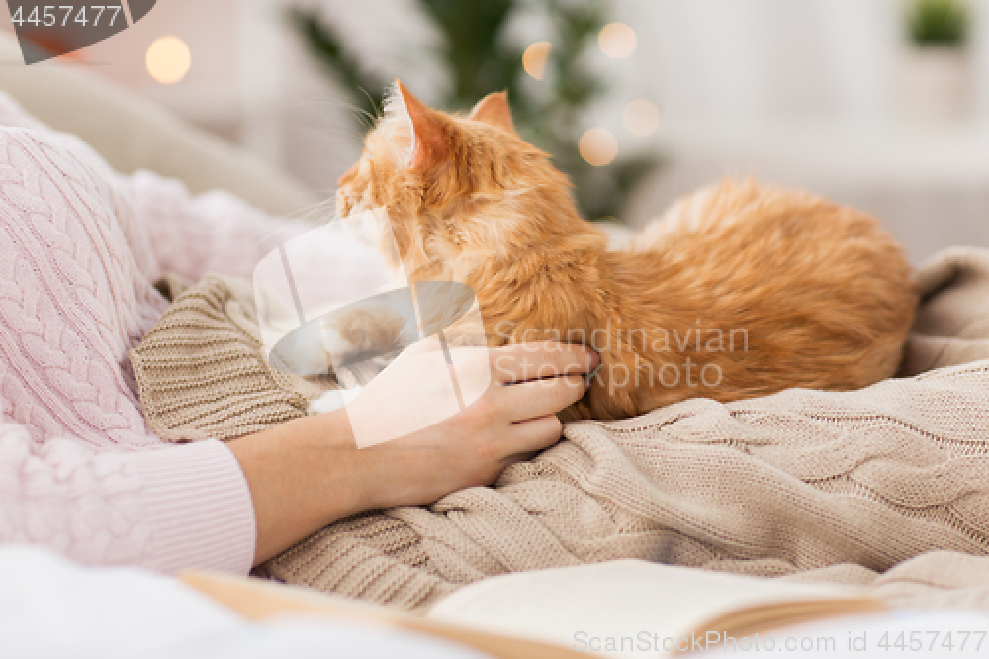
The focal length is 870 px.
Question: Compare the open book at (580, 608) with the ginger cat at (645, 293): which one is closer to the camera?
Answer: Should be the open book.

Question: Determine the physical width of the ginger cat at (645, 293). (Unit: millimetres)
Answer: 147 millimetres, roughly.

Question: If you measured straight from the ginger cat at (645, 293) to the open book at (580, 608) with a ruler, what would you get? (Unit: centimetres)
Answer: Somewhere around 24.5 centimetres.

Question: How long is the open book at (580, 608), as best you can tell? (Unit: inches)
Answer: Around 10.5 inches long.

